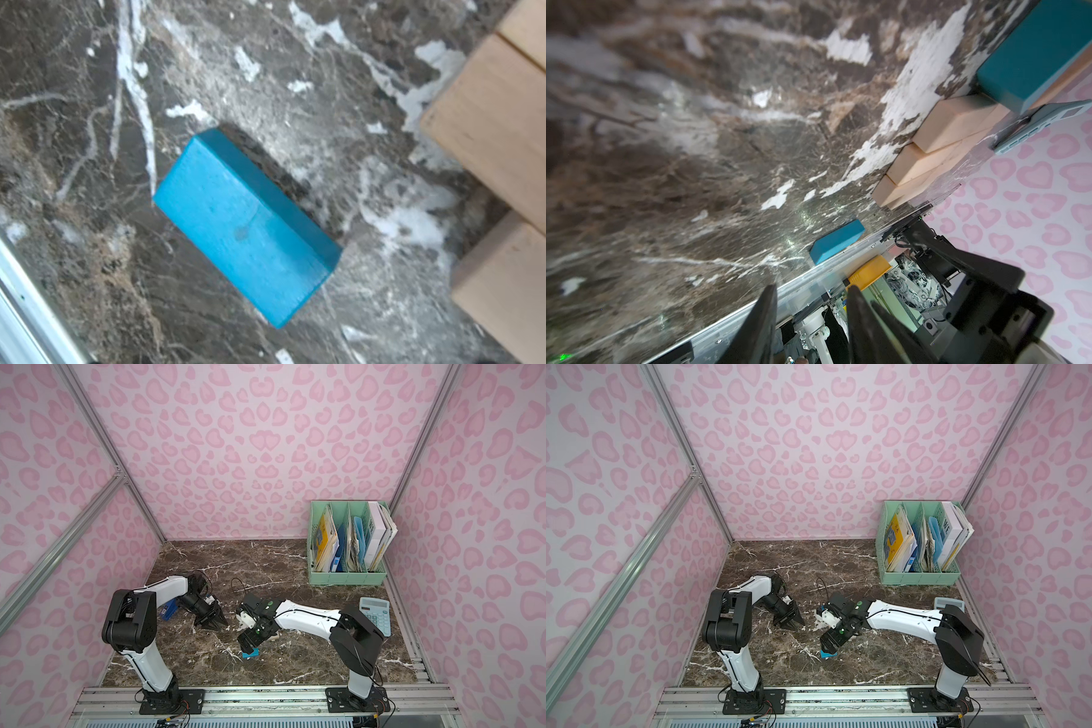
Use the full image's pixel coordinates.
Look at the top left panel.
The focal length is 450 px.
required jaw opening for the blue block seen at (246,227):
3.2 cm
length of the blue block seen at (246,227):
6.0 cm
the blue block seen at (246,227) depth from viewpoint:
14.4 cm
